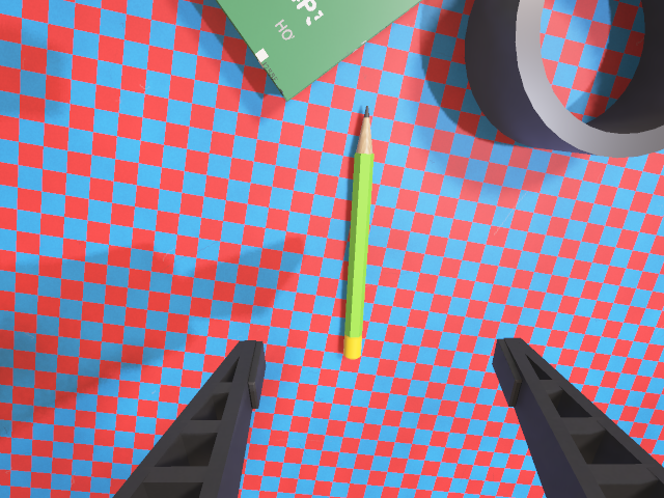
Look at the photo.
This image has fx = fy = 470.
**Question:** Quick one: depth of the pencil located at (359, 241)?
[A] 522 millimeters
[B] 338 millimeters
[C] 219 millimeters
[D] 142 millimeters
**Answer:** C

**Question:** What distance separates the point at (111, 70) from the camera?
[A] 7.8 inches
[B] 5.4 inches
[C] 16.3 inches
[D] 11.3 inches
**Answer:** A

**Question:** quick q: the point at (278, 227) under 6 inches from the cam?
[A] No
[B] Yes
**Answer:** A

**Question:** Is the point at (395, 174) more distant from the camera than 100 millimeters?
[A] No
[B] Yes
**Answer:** B

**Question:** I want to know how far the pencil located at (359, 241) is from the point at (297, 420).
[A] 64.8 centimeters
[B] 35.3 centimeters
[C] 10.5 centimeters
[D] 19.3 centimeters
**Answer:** C

